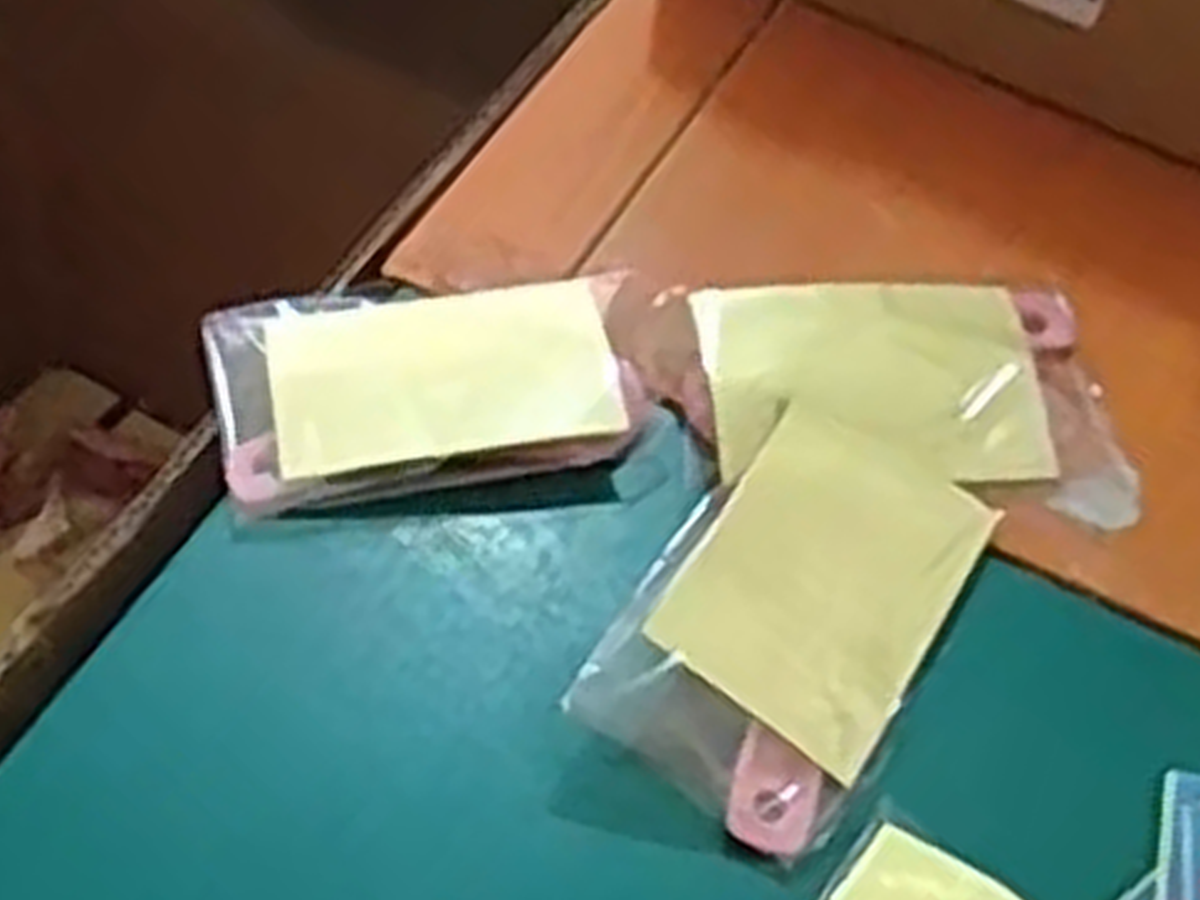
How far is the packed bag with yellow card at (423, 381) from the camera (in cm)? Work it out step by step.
Edge pixels: (218, 435), (630, 367)
Physical size ≈ 11.5 cm
Apparent size = √((630 − 218)² + (435 − 367)²) = 418 px
Focal length ≈ 1750 px
Depth = focal length × physical size ÷ apparent size = 1750 × 11.5 ÷ 418 = 48.1 cm
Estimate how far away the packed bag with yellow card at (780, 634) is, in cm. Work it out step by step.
Edge pixels: (902, 449), (676, 789)
Physical size ≈ 10.1 cm
Apparent size = √((902 − 676)² + (789 − 449)²) = 408 px
Depth = focal length × physical size ÷ apparent size = 1750 × 10.1 ÷ 408 = 43.3 cm
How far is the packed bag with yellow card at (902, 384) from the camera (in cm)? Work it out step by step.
Edge pixels: (699, 369), (1105, 411)
Physical size ≈ 11.1 cm
Apparent size = √((1105 − 699)² + (411 − 369)²) = 408 px
Depth = focal length × physical size ÷ apparent size = 1750 × 11.1 ÷ 408 = 47.6 cm
